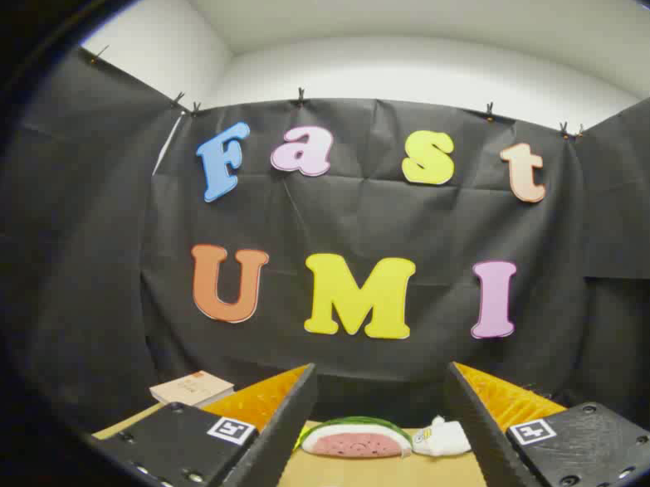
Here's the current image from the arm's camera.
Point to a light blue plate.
I can't answer that: there isn't a light blue plate in the photo.

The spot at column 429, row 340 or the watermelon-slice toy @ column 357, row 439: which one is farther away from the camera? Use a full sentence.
In terms of distance to the camera, between the spot at column 429, row 340 and the watermelon-slice toy @ column 357, row 439 the larger belongs to the spot at column 429, row 340.

